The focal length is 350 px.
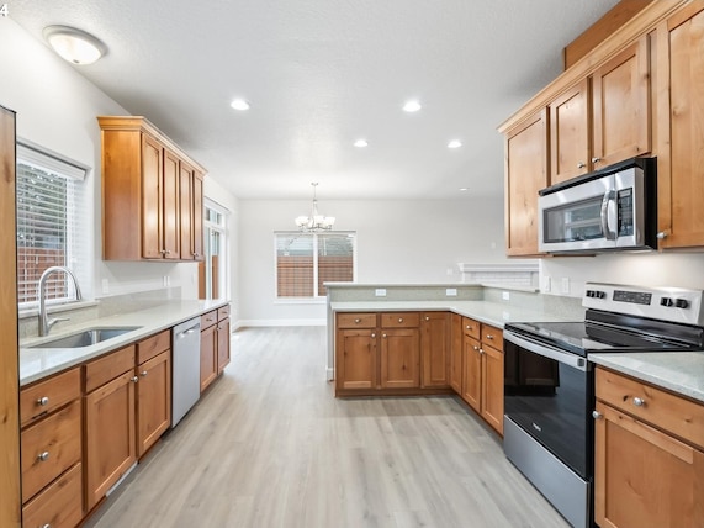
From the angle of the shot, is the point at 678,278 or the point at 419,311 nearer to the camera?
the point at 678,278

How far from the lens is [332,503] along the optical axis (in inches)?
76.5

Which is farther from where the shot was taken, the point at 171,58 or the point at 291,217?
the point at 291,217

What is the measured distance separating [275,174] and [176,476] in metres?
4.24

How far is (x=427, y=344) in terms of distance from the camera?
347cm

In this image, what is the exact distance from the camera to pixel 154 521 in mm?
1799

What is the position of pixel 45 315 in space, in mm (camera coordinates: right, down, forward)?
(-1809, 301, 2043)

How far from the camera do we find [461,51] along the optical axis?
2.33 metres

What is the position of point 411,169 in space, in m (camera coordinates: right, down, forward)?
(0.89, -1.43, 5.32)

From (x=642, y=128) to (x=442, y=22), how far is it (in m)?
1.20

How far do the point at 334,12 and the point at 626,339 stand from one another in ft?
7.74

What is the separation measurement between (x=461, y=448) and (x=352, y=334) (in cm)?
136

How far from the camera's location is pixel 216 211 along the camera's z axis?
20.4ft

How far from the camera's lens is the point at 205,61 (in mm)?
2390

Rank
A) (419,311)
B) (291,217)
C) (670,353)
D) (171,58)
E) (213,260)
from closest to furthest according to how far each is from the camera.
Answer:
(670,353)
(171,58)
(419,311)
(213,260)
(291,217)

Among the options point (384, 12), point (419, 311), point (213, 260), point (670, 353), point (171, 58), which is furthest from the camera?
point (213, 260)

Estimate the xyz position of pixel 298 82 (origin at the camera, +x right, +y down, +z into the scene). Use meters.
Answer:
(-0.41, -1.40, 2.70)

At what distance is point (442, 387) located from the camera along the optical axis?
3.49m

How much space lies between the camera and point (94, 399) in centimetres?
175

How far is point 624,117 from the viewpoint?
1.80 metres

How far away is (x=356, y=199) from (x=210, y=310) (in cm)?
472

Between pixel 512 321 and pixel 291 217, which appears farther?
pixel 291 217

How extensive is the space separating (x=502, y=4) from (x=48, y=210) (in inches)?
123
